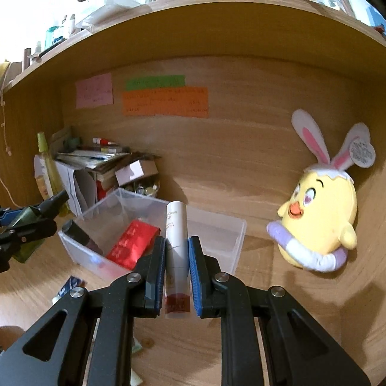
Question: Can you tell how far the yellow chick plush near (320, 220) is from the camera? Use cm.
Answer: 21.8 cm

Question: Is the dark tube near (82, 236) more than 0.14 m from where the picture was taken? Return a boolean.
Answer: true

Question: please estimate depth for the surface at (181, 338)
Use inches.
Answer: 7.1 in

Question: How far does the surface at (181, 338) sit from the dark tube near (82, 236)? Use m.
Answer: 0.209 m

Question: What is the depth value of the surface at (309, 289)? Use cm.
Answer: 23.5 cm

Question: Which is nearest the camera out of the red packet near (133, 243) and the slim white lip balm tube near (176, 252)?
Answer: the slim white lip balm tube

